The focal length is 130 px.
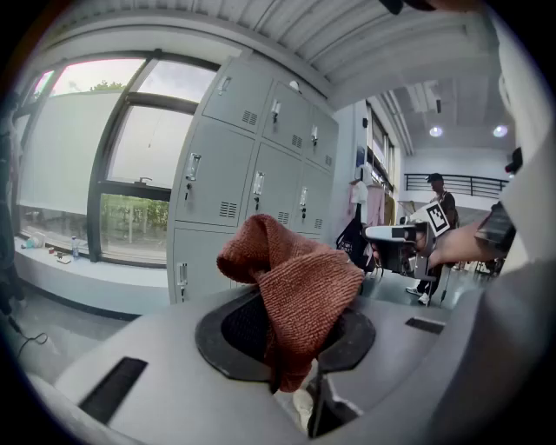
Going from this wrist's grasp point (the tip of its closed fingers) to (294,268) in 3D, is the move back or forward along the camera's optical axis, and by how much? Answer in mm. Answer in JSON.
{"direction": "back", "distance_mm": 38}

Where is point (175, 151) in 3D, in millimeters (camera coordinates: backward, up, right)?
(-838, 573, -849)

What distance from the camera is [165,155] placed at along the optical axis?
0.794 metres

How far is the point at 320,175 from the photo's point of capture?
0.782 metres

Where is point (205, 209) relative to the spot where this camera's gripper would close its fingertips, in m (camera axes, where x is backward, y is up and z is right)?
(-0.357, 0.098, -0.293)

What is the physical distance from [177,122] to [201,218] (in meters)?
1.050

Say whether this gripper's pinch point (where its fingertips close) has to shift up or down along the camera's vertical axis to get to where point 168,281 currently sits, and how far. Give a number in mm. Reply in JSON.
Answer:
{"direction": "down", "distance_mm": 189}

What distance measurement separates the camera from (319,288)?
0.069m

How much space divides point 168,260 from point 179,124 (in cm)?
113.1

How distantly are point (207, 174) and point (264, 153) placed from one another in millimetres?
273

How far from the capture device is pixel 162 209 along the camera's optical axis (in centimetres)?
86.5

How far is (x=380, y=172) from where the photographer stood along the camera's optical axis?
3.382 metres

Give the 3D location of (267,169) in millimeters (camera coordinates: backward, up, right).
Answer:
(-586, 244, -57)

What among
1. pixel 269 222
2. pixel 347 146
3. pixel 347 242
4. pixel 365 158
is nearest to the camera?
pixel 269 222

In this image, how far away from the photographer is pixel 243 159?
520mm

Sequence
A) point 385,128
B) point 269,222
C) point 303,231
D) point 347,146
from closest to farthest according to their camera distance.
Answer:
point 269,222
point 303,231
point 347,146
point 385,128

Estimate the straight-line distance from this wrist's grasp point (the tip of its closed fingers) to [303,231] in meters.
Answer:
0.667

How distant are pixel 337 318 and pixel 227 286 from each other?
2.019 ft

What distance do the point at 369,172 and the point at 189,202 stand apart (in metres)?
1.782

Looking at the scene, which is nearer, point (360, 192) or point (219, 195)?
point (219, 195)

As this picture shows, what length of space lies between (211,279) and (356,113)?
3.435 meters

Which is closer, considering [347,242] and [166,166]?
[166,166]

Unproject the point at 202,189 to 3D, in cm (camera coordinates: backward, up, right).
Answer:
(-45.1, 12.3, -29.1)

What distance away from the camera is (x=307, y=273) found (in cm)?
7.1

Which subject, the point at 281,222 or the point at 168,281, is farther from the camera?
the point at 281,222

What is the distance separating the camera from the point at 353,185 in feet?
4.996

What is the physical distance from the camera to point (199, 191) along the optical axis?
0.445 m
